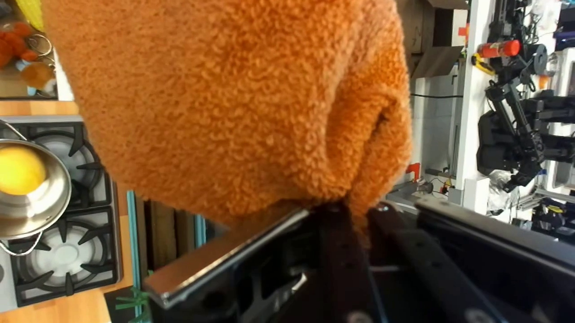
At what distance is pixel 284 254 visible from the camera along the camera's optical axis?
114 millimetres

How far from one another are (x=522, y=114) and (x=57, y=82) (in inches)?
46.76

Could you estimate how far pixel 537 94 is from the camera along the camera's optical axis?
1.17 meters

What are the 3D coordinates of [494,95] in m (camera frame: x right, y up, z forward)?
(0.642, 0.205, 1.020)

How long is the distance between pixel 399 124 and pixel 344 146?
0.02m

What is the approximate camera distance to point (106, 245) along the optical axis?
558 mm

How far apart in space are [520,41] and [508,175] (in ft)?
1.45

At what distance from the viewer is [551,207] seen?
1455 mm

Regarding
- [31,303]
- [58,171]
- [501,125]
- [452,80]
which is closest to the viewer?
[58,171]

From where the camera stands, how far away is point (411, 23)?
143.8 centimetres

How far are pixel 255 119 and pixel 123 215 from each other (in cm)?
52.9

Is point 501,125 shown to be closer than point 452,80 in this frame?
Yes

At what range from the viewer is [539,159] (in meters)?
1.04

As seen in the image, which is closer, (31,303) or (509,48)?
(31,303)

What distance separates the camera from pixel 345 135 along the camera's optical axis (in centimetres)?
12.0

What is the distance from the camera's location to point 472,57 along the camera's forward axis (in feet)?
3.27

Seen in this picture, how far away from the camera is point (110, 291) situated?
0.58 meters

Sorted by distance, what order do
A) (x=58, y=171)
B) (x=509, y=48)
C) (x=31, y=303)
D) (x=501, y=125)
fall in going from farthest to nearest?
(x=501, y=125), (x=509, y=48), (x=31, y=303), (x=58, y=171)

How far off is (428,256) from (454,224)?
0.03 metres

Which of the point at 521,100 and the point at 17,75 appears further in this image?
the point at 521,100

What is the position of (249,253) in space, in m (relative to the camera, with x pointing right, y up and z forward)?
(-0.011, -0.027, 0.098)

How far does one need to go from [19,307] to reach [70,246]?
0.358 ft

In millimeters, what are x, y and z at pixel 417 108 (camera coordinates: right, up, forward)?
(694, 283, 1756)
